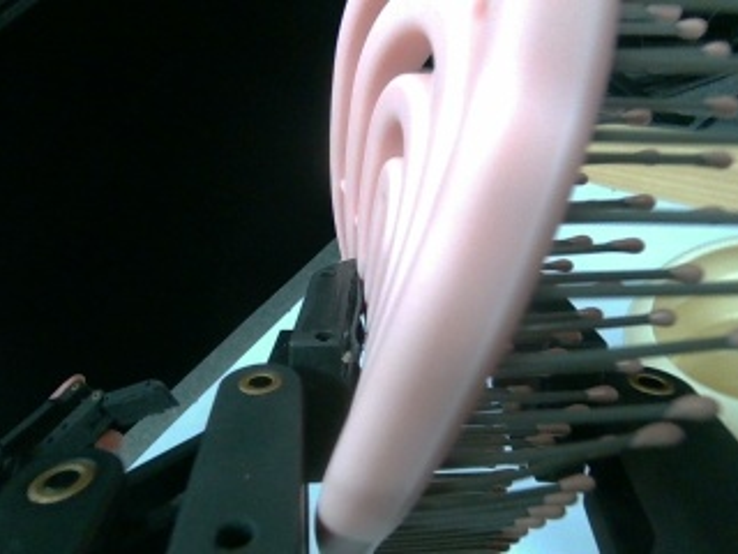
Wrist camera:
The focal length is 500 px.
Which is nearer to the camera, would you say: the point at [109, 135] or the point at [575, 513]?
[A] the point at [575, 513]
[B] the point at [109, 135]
A
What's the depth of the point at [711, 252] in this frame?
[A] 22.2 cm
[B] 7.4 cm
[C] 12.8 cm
A
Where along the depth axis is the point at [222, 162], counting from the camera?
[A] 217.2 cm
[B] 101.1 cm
B
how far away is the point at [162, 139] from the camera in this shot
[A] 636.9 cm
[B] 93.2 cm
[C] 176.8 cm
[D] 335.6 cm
B
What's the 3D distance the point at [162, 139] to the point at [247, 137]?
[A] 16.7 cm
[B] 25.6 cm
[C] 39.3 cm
A
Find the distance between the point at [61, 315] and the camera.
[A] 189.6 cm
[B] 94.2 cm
B
